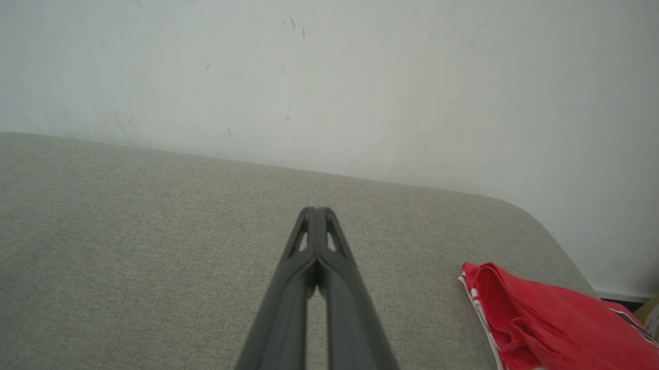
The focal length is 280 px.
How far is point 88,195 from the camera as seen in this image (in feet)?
1.089

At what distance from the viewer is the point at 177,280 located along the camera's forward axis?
9.86 inches

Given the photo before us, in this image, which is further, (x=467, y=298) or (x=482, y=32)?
(x=482, y=32)

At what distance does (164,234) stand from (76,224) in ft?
0.326

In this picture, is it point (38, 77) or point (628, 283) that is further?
point (628, 283)

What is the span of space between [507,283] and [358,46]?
0.393m

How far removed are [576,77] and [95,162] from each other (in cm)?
76.5

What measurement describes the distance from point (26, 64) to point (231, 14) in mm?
502

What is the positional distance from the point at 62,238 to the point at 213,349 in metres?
0.209

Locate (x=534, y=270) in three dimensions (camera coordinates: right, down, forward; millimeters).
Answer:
(243, 102, 337)

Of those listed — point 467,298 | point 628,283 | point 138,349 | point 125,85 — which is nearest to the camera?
point 138,349

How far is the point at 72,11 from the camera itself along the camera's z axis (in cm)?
47.0

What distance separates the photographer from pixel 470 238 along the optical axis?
0.367m

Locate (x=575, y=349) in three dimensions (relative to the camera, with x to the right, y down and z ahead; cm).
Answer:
(17.4, 11.7, 19.8)

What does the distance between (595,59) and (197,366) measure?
647mm

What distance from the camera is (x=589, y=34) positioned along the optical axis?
40.8 centimetres

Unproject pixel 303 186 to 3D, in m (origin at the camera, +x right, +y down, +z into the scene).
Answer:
(-0.038, 0.002, 0.416)

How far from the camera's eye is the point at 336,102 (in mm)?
515

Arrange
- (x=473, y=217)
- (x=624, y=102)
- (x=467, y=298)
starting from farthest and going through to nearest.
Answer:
1. (x=624, y=102)
2. (x=473, y=217)
3. (x=467, y=298)

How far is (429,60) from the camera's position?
45.6 centimetres

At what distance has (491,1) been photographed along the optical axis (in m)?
0.401

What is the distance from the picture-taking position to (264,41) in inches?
18.42
